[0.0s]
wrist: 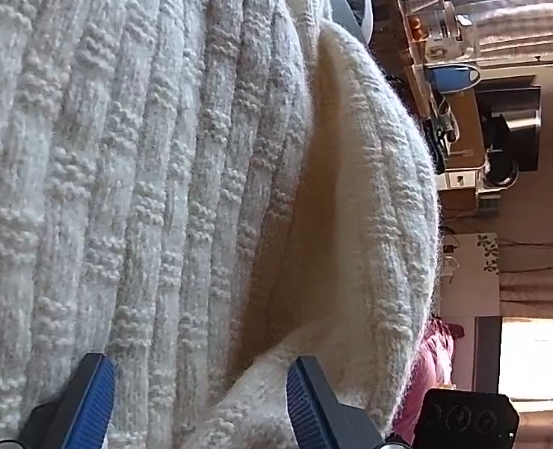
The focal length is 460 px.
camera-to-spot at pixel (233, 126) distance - 0.18 m
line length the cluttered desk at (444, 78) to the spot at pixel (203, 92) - 2.03 m
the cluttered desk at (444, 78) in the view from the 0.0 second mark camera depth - 1.93 m
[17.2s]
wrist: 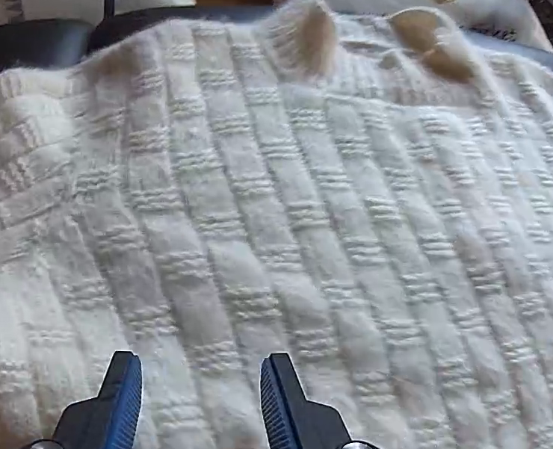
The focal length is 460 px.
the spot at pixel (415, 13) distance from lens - 0.30 m
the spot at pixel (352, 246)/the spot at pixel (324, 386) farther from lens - the spot at pixel (352, 246)
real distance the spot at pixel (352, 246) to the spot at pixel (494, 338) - 0.07 m
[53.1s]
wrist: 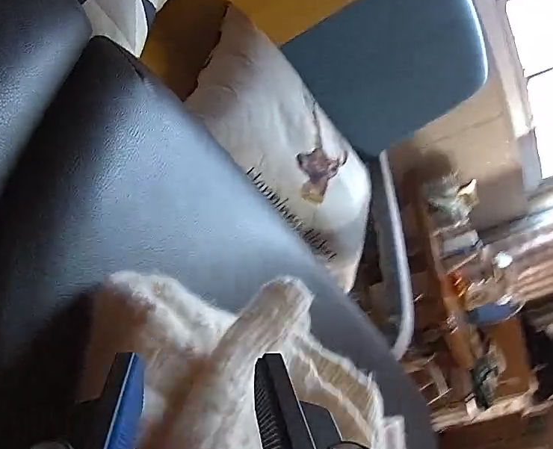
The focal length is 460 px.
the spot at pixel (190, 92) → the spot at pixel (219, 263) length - 0.44 m
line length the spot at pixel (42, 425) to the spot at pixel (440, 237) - 1.37 m
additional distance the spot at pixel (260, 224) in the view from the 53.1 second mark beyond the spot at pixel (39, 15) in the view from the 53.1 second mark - 0.16 m
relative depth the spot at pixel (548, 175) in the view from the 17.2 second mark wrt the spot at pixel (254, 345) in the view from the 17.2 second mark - 0.09 m
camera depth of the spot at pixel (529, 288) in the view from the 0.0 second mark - 2.72 m
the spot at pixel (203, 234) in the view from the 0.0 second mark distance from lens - 0.16 m
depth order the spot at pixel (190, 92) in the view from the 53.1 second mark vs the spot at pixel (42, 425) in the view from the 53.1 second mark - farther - the spot at pixel (190, 92) in the view from the 53.1 second mark
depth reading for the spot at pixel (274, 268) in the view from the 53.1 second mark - 0.38 m
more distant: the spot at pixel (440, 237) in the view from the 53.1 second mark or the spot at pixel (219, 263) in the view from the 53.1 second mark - the spot at pixel (440, 237) in the view from the 53.1 second mark
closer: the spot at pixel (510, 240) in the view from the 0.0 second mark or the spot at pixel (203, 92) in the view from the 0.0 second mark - the spot at pixel (203, 92) in the view from the 0.0 second mark
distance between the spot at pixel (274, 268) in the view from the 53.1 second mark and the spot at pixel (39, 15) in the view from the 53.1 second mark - 0.26 m
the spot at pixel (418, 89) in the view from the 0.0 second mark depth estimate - 1.34 m
